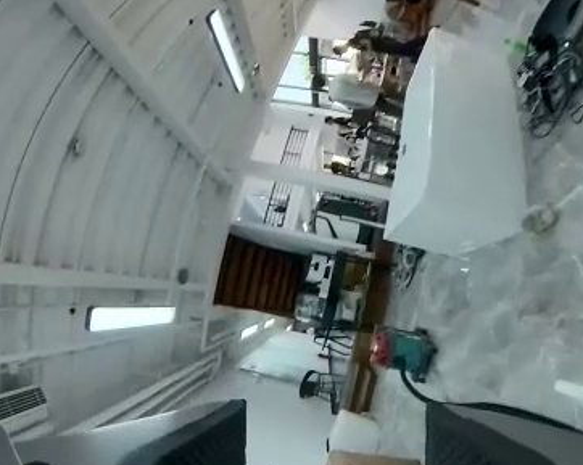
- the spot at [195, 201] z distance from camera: 134.6 inches.
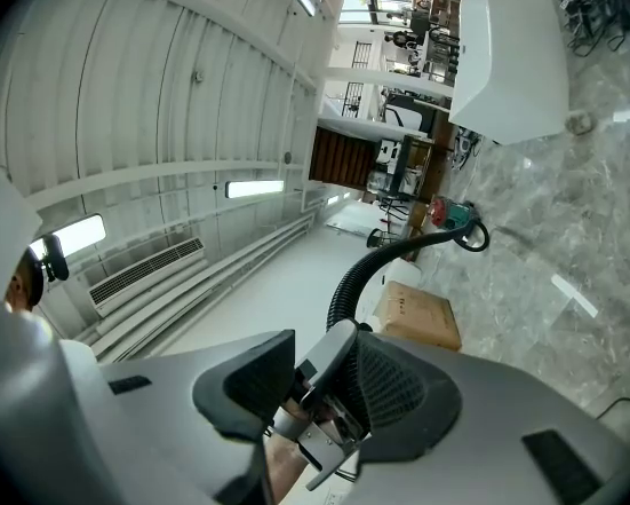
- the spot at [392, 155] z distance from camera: 132.3 inches.
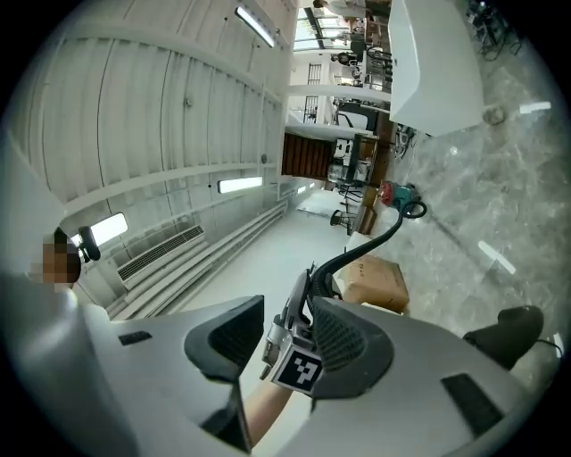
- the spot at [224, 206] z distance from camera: 94.3 inches.
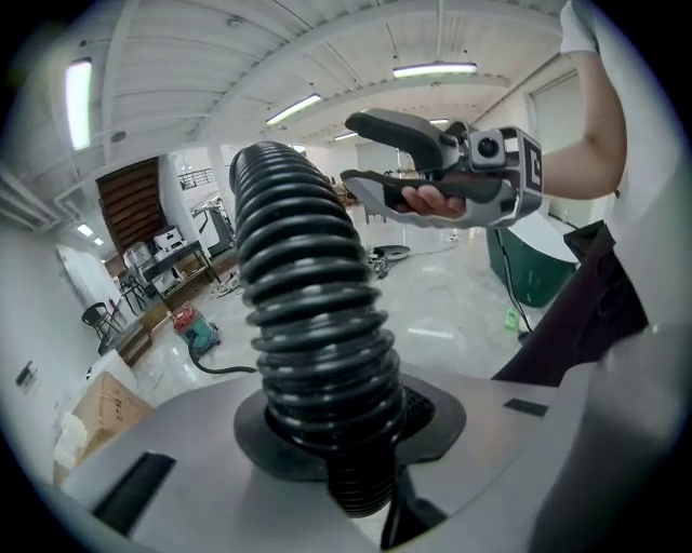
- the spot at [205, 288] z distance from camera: 97.1 inches.
